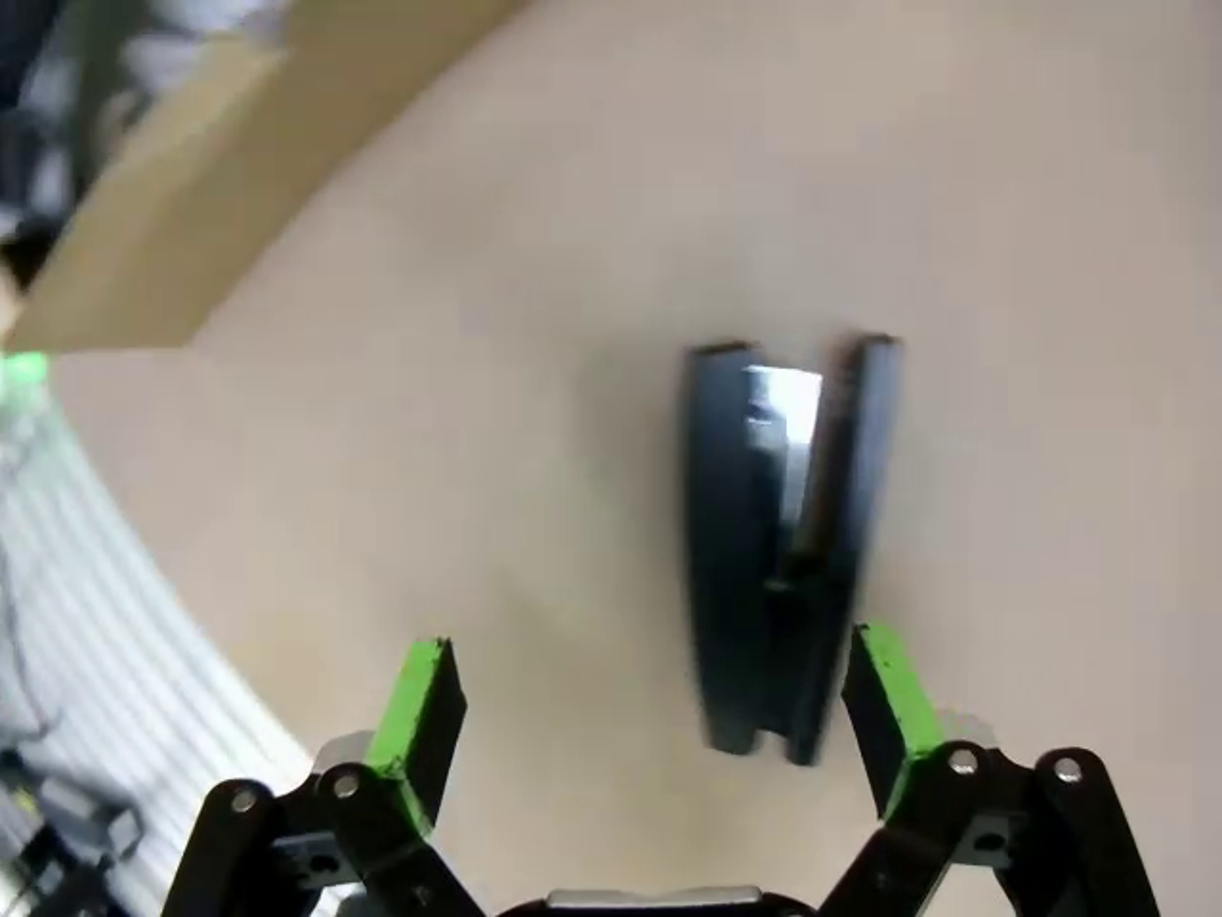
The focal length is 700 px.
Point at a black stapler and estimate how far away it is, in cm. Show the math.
Position in the image: (781, 543)
Edges: (684, 534), (865, 552)
Apparent size = sqrt((865 - 684)**2 + (552 - 534)**2) = 182 px
True size ~ 4.7 cm
Depth = focal length * true size / apparent size = 700 * 4.7 / 182 = 18.1 cm
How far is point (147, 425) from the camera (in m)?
0.22
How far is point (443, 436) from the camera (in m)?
0.21
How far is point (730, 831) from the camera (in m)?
0.22
